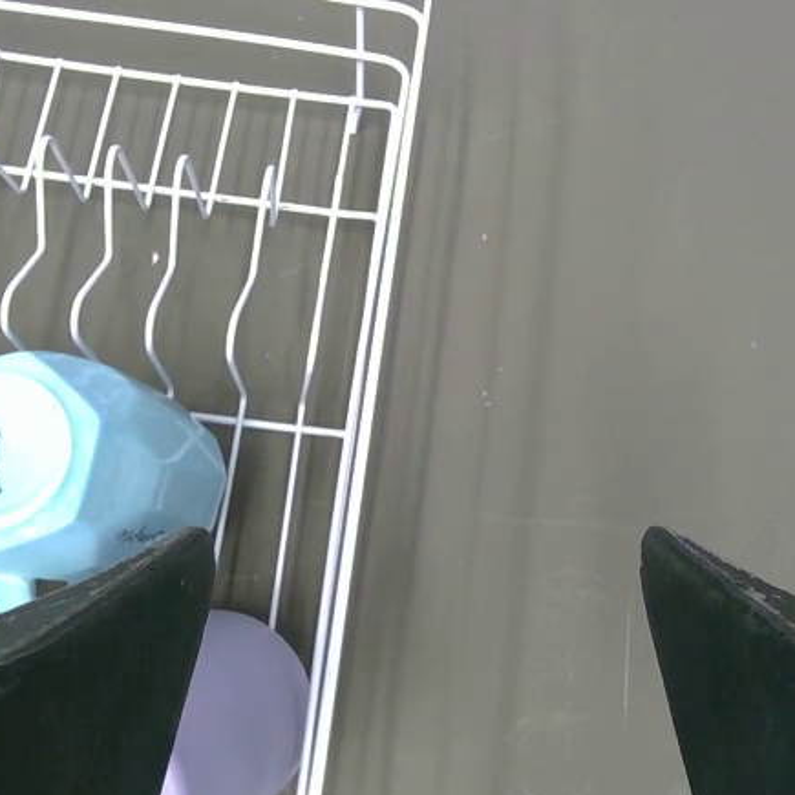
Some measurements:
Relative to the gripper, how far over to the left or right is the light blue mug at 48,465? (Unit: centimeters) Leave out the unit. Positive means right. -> -11.3
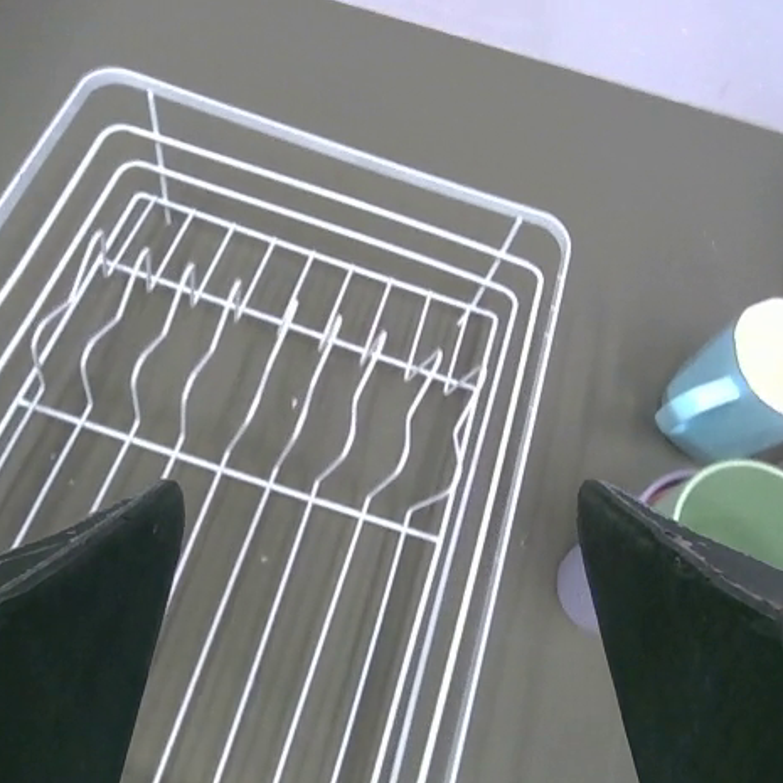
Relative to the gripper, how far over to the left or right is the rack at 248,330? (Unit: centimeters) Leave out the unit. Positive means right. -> -9.8
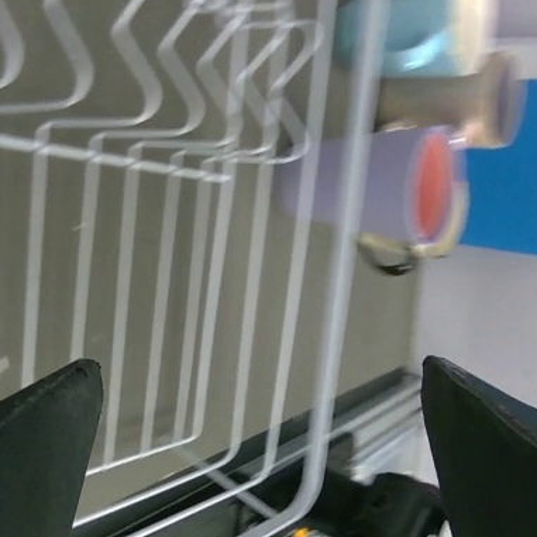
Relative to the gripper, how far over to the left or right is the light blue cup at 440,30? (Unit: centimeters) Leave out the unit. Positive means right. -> +13.6
